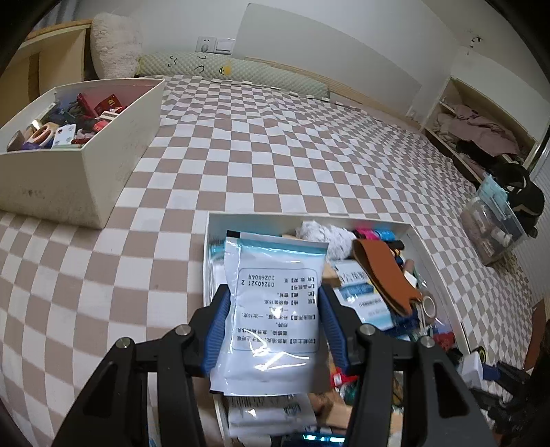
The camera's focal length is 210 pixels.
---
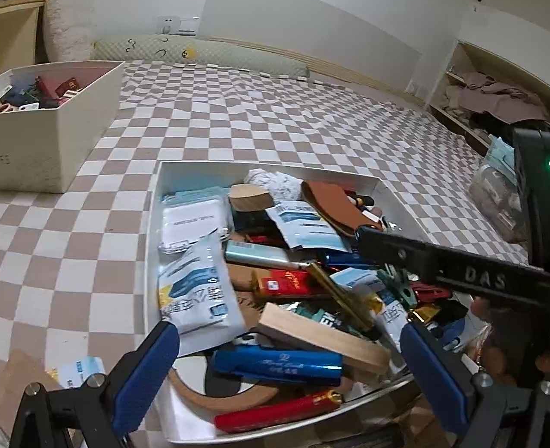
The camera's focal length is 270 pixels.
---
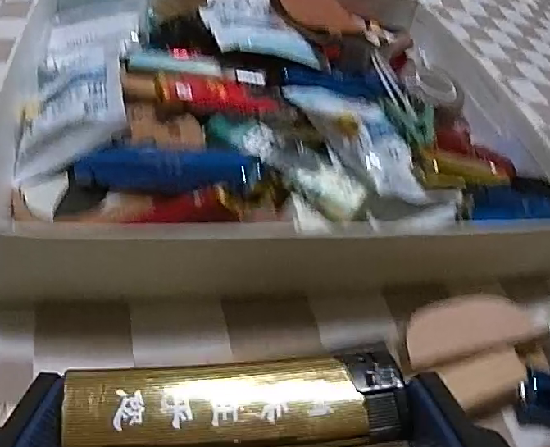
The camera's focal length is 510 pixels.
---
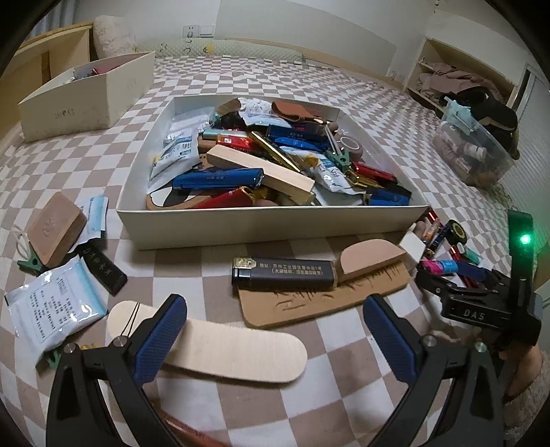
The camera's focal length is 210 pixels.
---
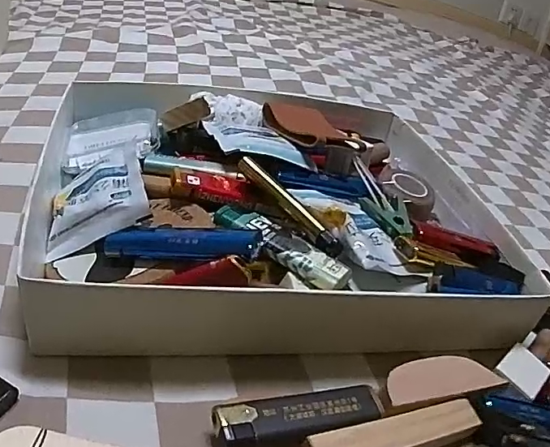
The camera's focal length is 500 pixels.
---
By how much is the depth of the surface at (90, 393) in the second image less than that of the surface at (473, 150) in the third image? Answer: 9.2 inches.
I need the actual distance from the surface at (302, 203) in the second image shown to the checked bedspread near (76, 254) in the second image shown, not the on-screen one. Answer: 9.7 inches.
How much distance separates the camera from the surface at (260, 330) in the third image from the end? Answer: 8.3 inches.
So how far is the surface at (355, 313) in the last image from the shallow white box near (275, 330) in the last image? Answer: 1.6 inches.
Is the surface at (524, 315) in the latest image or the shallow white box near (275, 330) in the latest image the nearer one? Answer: The shallow white box near (275, 330) in the latest image.
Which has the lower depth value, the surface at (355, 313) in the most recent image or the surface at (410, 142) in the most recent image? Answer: The surface at (355, 313) in the most recent image.
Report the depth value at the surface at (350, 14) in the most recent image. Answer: 44.9 inches.
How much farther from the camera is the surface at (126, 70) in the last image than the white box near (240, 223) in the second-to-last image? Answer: 16.3 inches.
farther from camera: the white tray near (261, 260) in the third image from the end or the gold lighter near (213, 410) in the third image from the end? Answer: The white tray.
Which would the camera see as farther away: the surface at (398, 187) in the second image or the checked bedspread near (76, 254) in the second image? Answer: The surface at (398, 187) in the second image.
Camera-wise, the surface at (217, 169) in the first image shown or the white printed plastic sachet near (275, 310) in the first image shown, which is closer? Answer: The white printed plastic sachet near (275, 310) in the first image shown.
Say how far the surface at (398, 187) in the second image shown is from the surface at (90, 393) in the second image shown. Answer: 21.6 inches.
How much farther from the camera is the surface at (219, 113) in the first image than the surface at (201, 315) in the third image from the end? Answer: 9.5 inches.
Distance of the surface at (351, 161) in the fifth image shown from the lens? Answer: 14.4 inches.
